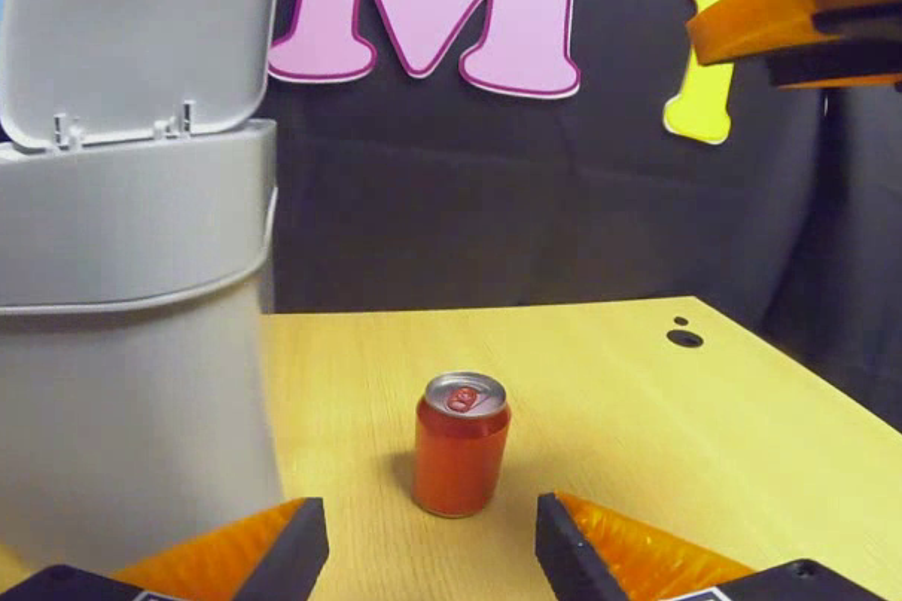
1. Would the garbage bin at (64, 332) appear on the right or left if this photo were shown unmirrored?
left
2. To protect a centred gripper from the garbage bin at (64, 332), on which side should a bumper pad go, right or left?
left
